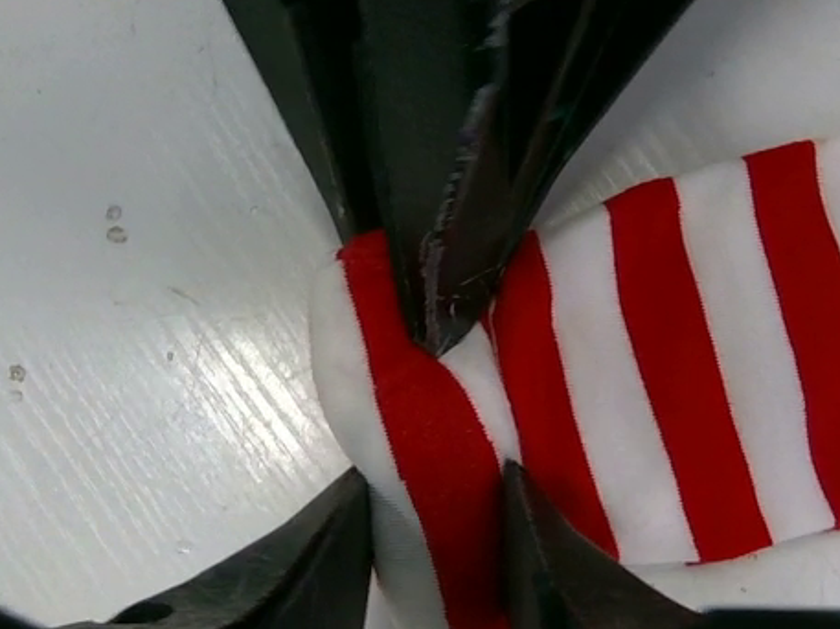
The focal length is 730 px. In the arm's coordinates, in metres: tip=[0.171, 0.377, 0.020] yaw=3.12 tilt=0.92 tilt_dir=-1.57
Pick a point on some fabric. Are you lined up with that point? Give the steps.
Fabric: pixel (769, 348)
Spot straight below the gripper: (437, 485)
Offset right in the picture ≈ 0.070 m
Offset up in the picture ≈ 0.030 m
Picture right, in the arm's axes = (cos(yaw), sin(yaw)) = (cos(3.12), sin(3.12)) = (-1.000, 0.022)
Picture up, in the arm's axes = (-sin(yaw), cos(yaw)) = (-0.022, -1.000)
Move = offset right · picture right + offset up · picture up = 0.070 · (-1.000, 0.022) + 0.030 · (-0.022, -1.000) = (-0.071, -0.028) m
Target = tip + move = (0.171, 0.377) + (-0.071, -0.028) = (0.100, 0.349) m
Length of the move = √((-0.071)² + (-0.028)²) = 0.076 m
Lined up (within 0.02 m)? 0.076 ≥ 0.02, so no
